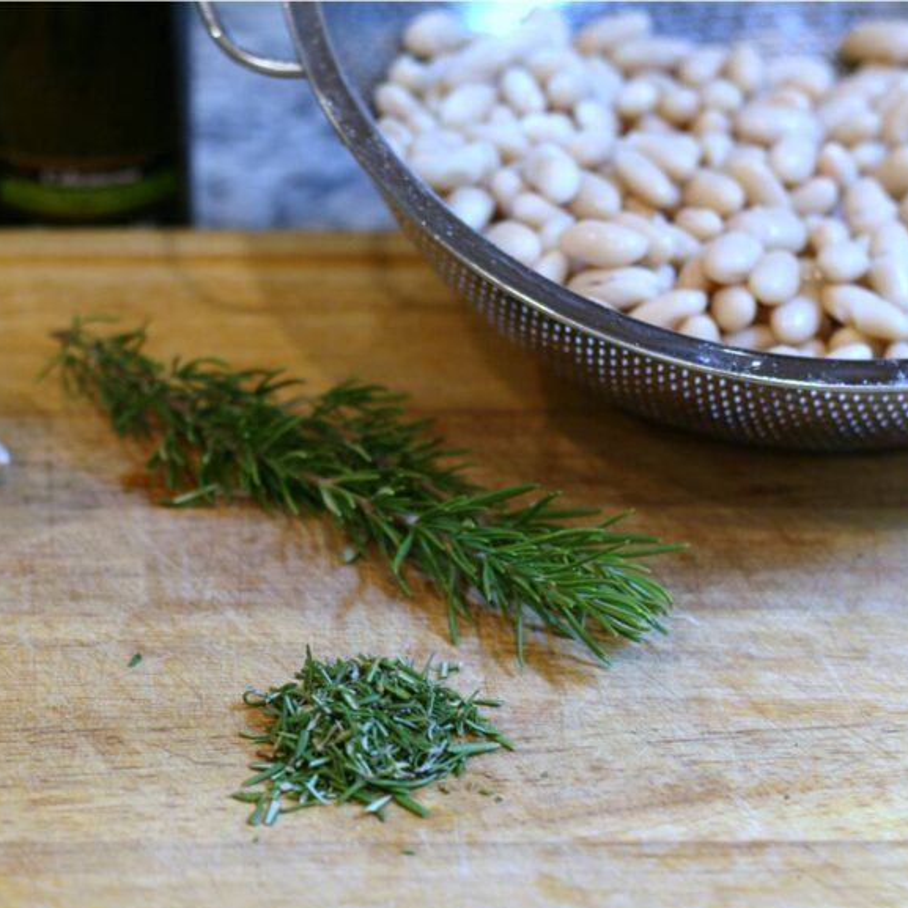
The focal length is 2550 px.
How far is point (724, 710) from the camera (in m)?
0.56
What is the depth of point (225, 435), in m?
0.62
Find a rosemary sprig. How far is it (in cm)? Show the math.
Position in the image: (370, 487)
Edge pixels: (62, 351), (661, 612)
Apparent size = sqrt((661 - 62)**2 + (612 - 351)**2) = 653 px
Actual size ~ 15.7 cm
Distance from the camera = focal length * actual size / apparent size = 2550 * 15.7 / 653 = 61.3 cm
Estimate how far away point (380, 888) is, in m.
0.52
